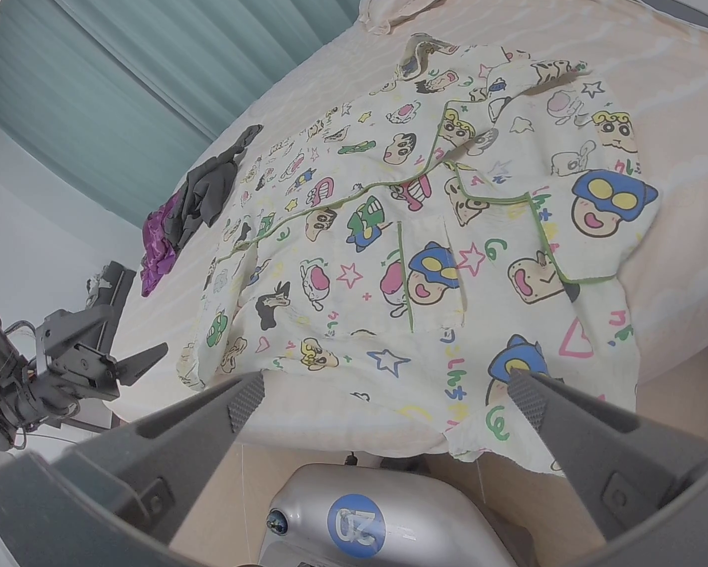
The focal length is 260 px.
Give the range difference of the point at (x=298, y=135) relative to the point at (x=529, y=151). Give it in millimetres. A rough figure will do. 284 millimeters
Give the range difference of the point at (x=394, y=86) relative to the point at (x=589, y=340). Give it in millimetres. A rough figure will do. 202 millimeters
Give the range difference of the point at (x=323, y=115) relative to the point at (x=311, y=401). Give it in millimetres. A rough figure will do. 221 millimeters
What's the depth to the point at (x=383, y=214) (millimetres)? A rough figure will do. 219 millimeters
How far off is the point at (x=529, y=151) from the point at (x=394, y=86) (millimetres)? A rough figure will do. 255 millimeters
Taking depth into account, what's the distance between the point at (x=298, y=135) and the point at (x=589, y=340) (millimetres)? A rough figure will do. 512 millimeters
